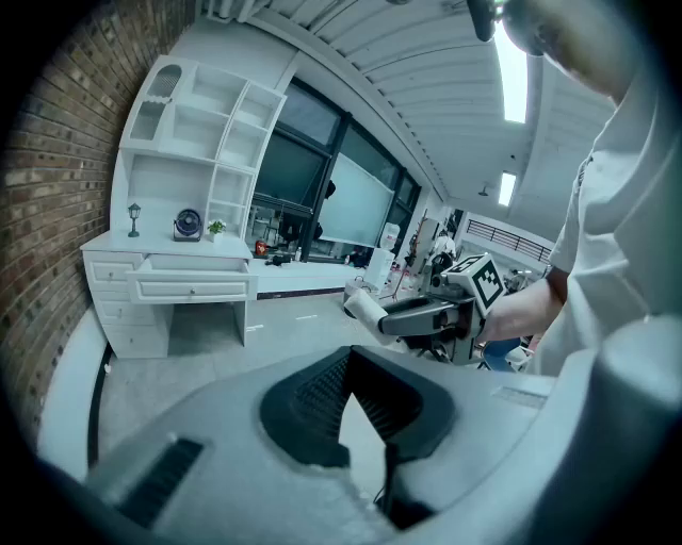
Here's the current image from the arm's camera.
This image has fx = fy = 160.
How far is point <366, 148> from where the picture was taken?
Maybe 218.9 cm.
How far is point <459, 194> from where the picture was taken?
Maybe 349.0 cm.
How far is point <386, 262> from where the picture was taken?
Maybe 270.8 cm.
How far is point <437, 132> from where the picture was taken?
Maybe 178.0 cm.
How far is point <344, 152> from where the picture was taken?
Maybe 201.0 cm.
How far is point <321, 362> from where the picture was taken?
Maybe 8.5 cm.
